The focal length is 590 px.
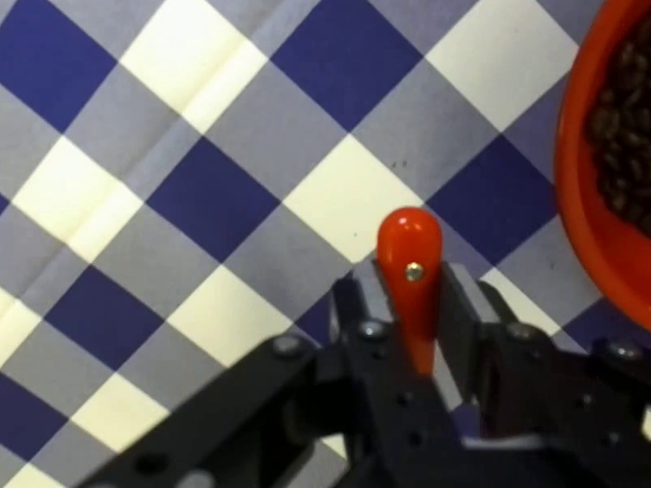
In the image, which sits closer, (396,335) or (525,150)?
(396,335)

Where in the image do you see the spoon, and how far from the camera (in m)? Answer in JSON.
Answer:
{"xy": [409, 242], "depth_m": 0.154}

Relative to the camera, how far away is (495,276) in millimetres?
258

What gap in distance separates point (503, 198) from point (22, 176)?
20.0 centimetres

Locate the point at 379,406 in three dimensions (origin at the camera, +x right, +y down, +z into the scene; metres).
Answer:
(0.009, 0.026, 0.097)

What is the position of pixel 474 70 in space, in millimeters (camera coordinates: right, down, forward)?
(56, -65, 226)

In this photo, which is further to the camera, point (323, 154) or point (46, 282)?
point (46, 282)

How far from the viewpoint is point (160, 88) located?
0.754ft

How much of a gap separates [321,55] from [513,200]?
0.317 ft

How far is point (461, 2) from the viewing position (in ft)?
0.71

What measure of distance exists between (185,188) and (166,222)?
0.71 inches

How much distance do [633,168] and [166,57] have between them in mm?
181

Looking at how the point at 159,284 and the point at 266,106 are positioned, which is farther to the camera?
the point at 159,284

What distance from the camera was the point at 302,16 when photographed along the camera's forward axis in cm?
21.9

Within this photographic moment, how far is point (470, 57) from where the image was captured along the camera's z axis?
22.4cm

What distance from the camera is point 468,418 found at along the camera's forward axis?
28.0 cm

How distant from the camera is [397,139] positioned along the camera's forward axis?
9.31 inches

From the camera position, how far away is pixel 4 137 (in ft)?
0.78
